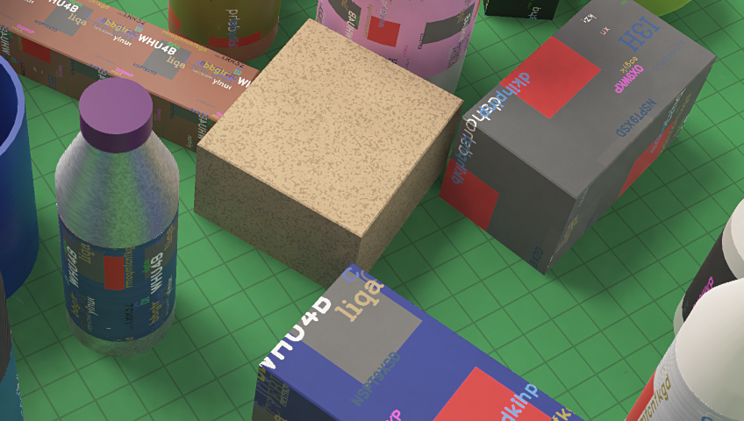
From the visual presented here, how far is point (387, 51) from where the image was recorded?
0.760 metres

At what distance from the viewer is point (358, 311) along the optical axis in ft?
2.165

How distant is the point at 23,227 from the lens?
69.0 cm

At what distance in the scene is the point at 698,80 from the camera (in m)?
0.776

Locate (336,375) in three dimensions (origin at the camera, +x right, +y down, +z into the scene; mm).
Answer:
(-16, 74, 639)

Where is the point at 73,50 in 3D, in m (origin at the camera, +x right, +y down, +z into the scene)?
(-0.161, -0.086, 0.767)

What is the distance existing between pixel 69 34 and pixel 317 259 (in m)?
0.187

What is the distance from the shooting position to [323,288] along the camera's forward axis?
74.4 centimetres

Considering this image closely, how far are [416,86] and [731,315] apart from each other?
9.25 inches

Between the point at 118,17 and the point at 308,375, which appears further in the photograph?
the point at 118,17

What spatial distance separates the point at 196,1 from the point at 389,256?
17.7 centimetres

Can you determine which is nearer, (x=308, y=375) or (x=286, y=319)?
(x=308, y=375)

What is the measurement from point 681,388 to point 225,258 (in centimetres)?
25.4

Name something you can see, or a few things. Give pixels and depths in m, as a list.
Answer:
- bottle (118, 223): 0.611 m

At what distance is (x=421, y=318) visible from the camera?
2.173 feet

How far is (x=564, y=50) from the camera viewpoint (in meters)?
0.764

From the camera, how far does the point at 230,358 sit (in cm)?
71.3
